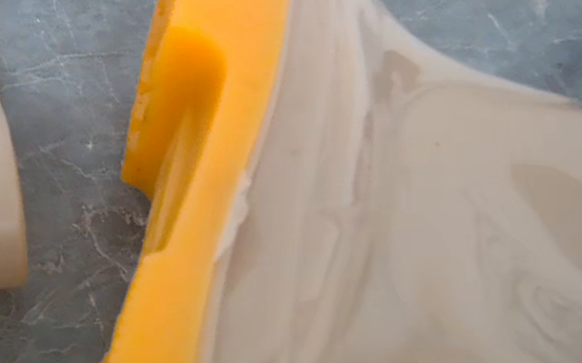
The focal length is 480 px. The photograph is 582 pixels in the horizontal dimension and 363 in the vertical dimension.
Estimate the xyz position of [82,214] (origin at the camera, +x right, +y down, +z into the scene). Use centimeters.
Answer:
(-6.8, 0.9, 15.1)

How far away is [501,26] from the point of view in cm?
30.6

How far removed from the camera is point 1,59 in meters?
0.163

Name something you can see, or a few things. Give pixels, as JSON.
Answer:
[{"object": "thick orange-yellow sole", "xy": [198, 217]}]

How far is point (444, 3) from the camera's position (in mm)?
295

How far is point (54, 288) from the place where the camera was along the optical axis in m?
0.135

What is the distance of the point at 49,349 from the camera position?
126 millimetres

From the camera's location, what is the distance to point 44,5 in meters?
0.183

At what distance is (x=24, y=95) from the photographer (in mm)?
161

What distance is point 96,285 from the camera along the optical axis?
5.59 inches

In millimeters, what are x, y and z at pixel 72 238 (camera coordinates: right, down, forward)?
(-70, 16, 145)
